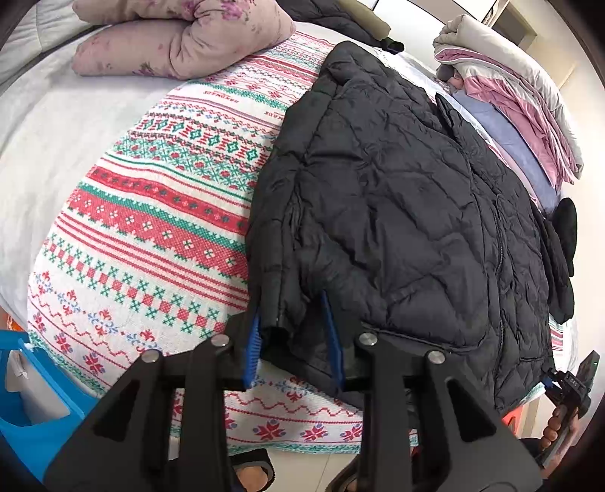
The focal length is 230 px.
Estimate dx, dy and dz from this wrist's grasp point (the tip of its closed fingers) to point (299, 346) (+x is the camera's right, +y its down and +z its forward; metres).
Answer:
(0.003, 0.021, -0.016)

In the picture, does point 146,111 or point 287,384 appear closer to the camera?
point 287,384

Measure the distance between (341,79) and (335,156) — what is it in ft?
0.578

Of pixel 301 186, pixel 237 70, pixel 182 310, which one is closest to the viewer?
pixel 182 310

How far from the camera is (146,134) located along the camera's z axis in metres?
0.146

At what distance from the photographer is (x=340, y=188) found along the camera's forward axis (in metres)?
0.161

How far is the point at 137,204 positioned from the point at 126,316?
7.1 cm

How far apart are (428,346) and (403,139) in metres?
0.199

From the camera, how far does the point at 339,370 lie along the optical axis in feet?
0.218

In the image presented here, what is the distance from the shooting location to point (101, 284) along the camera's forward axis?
95mm

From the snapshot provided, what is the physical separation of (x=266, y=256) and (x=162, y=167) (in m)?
0.102

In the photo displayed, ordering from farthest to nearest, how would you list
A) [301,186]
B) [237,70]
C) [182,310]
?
[237,70] > [301,186] > [182,310]

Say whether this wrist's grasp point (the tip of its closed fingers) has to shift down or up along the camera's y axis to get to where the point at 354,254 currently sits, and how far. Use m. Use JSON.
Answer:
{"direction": "up", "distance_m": 0.027}

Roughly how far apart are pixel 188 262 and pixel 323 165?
0.117m

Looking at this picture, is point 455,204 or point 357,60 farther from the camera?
point 357,60

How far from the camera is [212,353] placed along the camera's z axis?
0.069 meters

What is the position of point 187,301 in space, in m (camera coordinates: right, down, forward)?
(-0.058, 0.032, 0.112)

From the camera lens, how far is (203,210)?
0.137 meters

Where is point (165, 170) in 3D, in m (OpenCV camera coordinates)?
(-0.092, -0.051, 0.140)

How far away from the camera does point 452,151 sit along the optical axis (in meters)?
0.237

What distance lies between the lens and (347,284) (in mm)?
134

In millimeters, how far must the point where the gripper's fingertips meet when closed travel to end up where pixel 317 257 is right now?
30

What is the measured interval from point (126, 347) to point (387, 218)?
186 mm

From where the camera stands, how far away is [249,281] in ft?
0.395

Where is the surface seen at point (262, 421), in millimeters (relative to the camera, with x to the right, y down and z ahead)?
(-17, 96, 95)

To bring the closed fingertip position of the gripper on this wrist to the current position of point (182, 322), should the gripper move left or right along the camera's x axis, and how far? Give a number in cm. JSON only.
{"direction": "left", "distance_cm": 5.9}
